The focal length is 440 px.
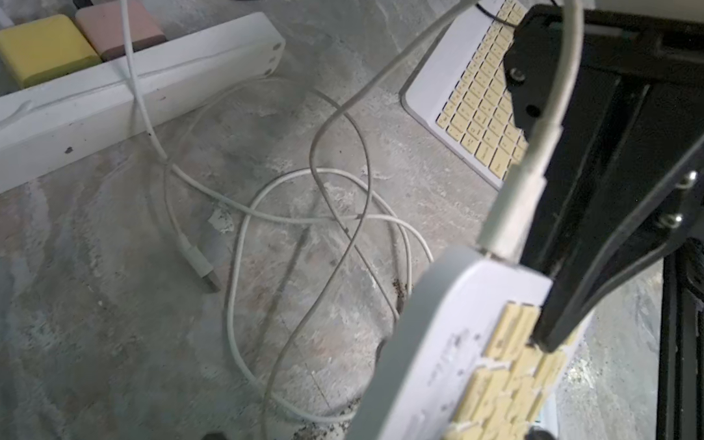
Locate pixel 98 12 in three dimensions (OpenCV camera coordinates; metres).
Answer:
(-0.154, -0.119, 0.272)

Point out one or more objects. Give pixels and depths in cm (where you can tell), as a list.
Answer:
- long white power strip (62, 123): 23.1 cm
- pink charger block (112, 26): 27.2 cm
- yellow charger block (46, 48): 25.2 cm
- white plug (512, 218)

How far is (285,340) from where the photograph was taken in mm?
278

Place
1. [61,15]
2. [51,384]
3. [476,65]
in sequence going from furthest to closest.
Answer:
[476,65] → [61,15] → [51,384]

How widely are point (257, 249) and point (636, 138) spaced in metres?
0.22

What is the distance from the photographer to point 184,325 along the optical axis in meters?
0.26

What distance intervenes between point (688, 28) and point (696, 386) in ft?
1.36

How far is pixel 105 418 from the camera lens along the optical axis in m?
0.23

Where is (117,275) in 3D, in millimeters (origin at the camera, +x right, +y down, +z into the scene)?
(-131, 28, 254)

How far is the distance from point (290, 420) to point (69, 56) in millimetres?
235

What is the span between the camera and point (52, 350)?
0.23m

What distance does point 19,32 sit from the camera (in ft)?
0.82

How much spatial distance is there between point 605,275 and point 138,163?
0.853 ft

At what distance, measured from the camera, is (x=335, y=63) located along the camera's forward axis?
14.37 inches

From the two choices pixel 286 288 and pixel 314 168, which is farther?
pixel 314 168

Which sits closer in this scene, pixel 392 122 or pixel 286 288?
pixel 286 288

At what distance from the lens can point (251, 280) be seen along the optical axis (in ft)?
0.92

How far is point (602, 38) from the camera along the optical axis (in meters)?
0.14
